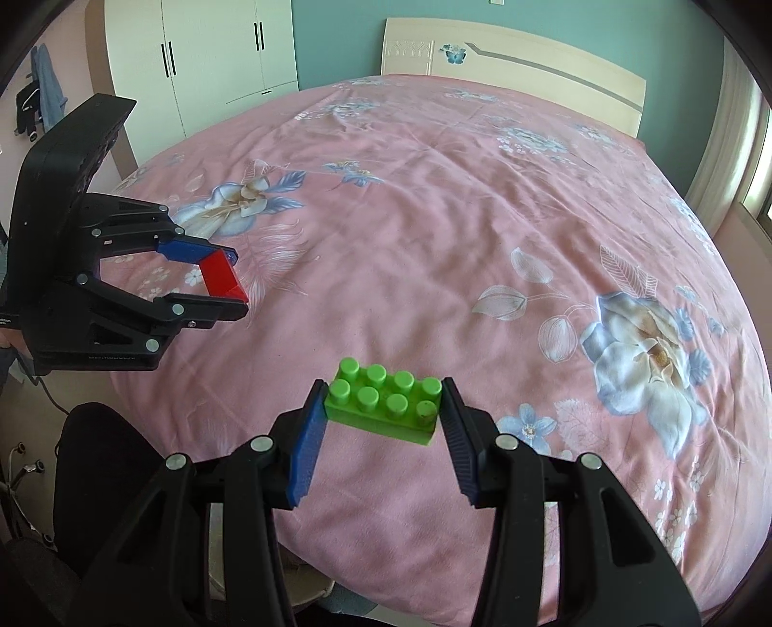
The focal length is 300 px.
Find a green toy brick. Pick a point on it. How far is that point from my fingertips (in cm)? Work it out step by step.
Where the fingertips would meet: pixel (385, 397), depth ~ 12.9 cm
Green toy brick: pixel (371, 399), depth ~ 10.1 cm
Forward = object depth - fingertip depth = 10.1 - 12.9 = -2.8 cm
Right of the fingertips ~ -0.5 cm
Down from the fingertips ~ -0.7 cm
Straight-line distance = sqrt(forward**2 + right**2 + down**2) = sqrt((-2.8)**2 + (-0.5)**2 + (-0.7)**2) = 2.9 cm
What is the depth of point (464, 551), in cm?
14.1
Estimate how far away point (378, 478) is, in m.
0.172
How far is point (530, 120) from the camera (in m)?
0.830
